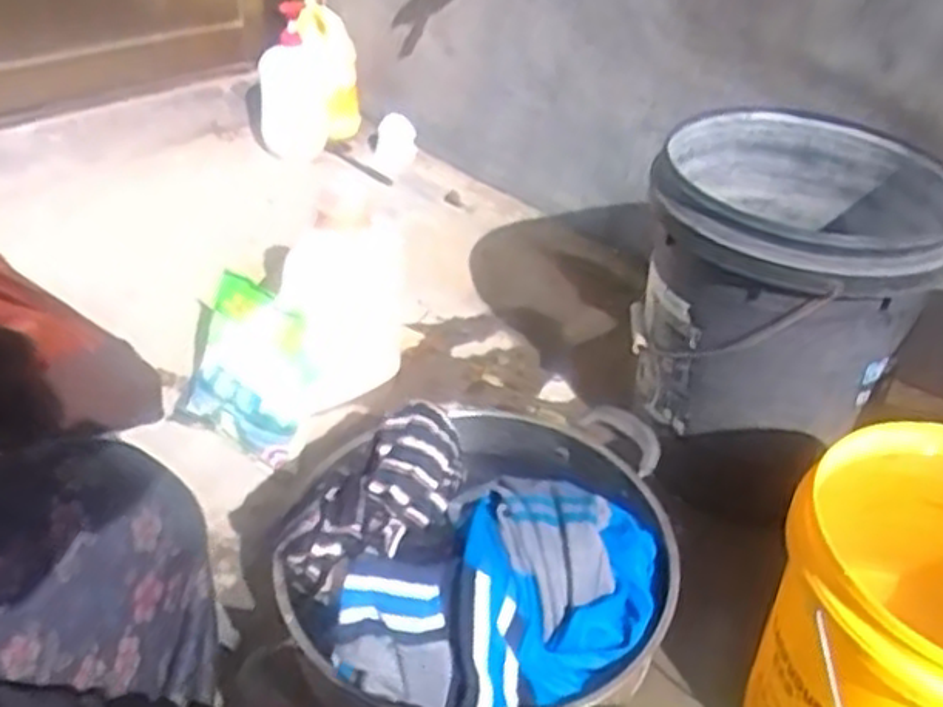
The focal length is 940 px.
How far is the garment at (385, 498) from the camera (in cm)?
81.6
